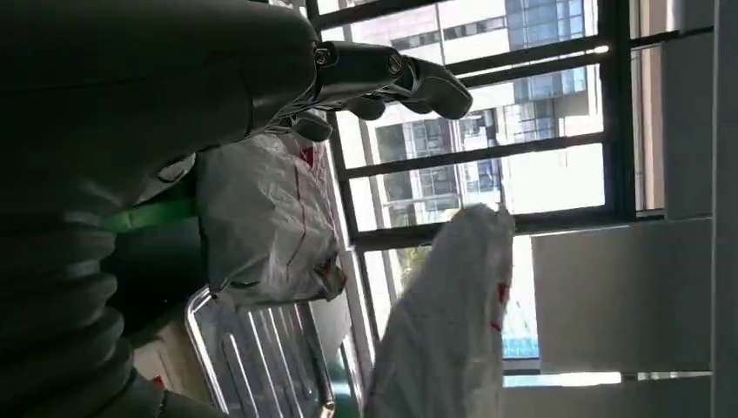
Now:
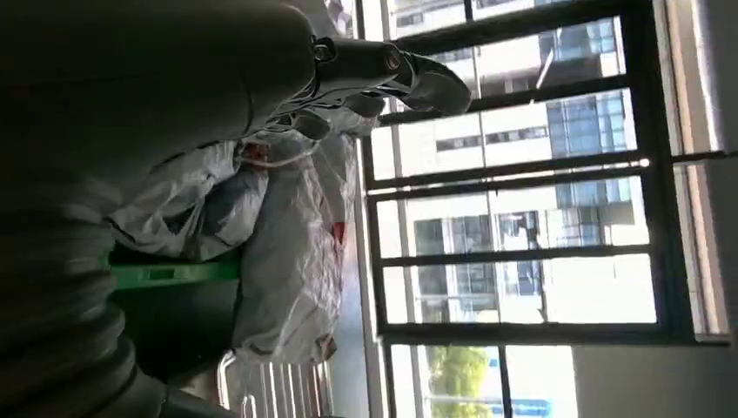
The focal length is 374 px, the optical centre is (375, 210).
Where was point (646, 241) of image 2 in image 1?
[599, 130]
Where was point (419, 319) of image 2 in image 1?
[387, 224]
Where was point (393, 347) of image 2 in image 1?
[366, 254]
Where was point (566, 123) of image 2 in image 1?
[524, 11]
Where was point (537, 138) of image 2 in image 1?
[495, 31]
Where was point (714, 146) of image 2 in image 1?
[670, 26]
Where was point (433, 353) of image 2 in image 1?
[403, 252]
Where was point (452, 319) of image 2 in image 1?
[419, 220]
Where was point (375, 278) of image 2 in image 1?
[342, 189]
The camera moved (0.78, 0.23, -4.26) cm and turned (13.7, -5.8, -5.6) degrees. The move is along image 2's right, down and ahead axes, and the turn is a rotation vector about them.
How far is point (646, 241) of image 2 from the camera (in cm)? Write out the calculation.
Match in image 1: (599, 130)
Lens distortion: small
With the camera's turn undone = (599, 130) rotated by (-13.7, 5.8, 5.6) degrees = (653, 243)
Disparity in x = 653 - 646 = 7 px, too small to triangulate
Estimated depth ~ 265.1 cm
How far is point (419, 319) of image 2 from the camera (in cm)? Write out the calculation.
Match in image 1: (387, 224)
Lens distortion: small
With the camera's turn undone = (387, 224) rotated by (-13.7, 5.8, 5.6) degrees = (420, 320)
Disparity in x = 420 - 419 = 1 px, too small to triangulate
Estimated depth ~ 318.2 cm
